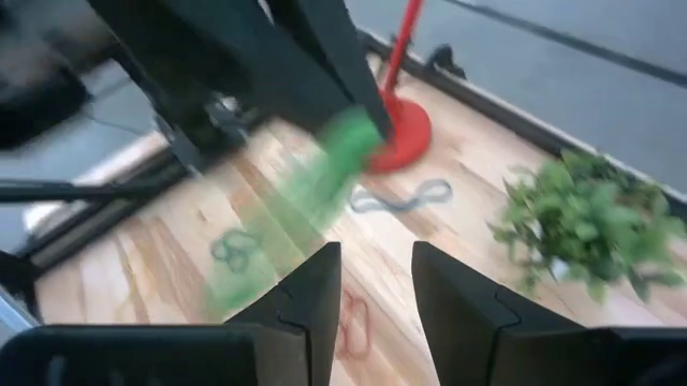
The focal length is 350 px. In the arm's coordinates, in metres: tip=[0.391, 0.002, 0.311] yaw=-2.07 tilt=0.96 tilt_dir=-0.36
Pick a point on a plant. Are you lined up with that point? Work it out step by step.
Plant: pixel (593, 224)
Going straight down, the gripper lands at: (415, 376)
Error right in the picture ≈ 0.159 m
Error up in the picture ≈ 0.092 m
Picture right, in the arm's axes = (cos(yaw), sin(yaw)) = (cos(-2.07), sin(-2.07)) = (-0.479, -0.878)
Picture up, in the arm's axes = (-sin(yaw), cos(yaw)) = (0.878, -0.479)
Move = error right × picture right + error up × picture up = 0.159 × (-0.479, -0.878) + 0.092 × (0.878, -0.479) = (0.005, -0.184) m
Goal = tip + move = (0.391, 0.002) + (0.005, -0.184) = (0.396, -0.182) m
Distance to move = √(0.005² + (-0.184)²) = 0.184 m
Lined up (within 0.02 m)? 0.184 ≥ 0.02, so no
